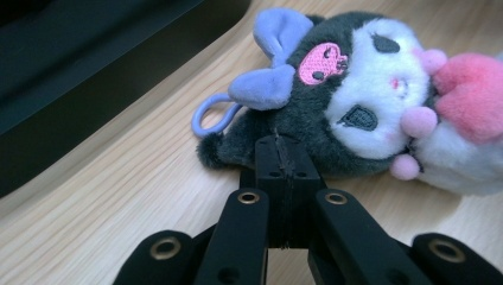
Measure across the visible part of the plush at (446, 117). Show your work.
Physical span ≈ 5.1 cm
Edge pixels: (446, 59), (446, 189)
Span in pixels = 189 - 59 = 130 px
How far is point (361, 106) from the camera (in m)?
0.10
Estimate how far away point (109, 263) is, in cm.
10.7
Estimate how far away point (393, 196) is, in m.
0.12
